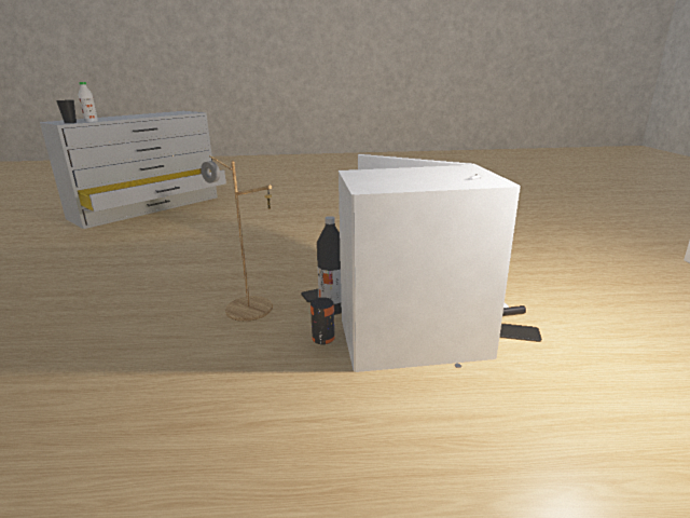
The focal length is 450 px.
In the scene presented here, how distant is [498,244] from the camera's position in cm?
107.2

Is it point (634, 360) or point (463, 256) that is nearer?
point (463, 256)

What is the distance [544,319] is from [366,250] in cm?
69.9

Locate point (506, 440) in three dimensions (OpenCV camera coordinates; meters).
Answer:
(0.337, 0.380, 0.940)

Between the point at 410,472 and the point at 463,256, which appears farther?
the point at 463,256

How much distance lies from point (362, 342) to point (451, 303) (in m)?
0.241

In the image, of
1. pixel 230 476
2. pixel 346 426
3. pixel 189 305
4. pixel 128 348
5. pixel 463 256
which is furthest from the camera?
pixel 189 305

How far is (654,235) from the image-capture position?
2054mm

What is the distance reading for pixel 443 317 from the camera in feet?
3.715

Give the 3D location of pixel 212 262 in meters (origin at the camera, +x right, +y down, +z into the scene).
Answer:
(-0.544, 0.016, 1.853)

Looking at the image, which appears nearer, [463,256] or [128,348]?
[463,256]

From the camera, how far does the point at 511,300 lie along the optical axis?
1.506 m

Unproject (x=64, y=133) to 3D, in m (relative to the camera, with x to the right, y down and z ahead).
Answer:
(-1.332, -0.596, 2.132)

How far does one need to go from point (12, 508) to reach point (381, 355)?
0.799 metres

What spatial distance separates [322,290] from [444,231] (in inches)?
19.95

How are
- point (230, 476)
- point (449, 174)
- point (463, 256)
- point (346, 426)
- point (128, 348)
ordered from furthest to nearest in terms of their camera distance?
point (128, 348), point (449, 174), point (463, 256), point (346, 426), point (230, 476)

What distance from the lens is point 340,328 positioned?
136.1 cm

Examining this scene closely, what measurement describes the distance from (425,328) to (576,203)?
1876 mm

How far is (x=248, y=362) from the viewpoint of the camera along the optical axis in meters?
1.212

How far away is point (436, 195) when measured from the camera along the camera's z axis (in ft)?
3.301

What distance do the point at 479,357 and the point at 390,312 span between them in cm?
29.0

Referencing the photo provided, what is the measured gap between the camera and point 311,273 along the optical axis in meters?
1.736

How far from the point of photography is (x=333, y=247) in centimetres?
135.0
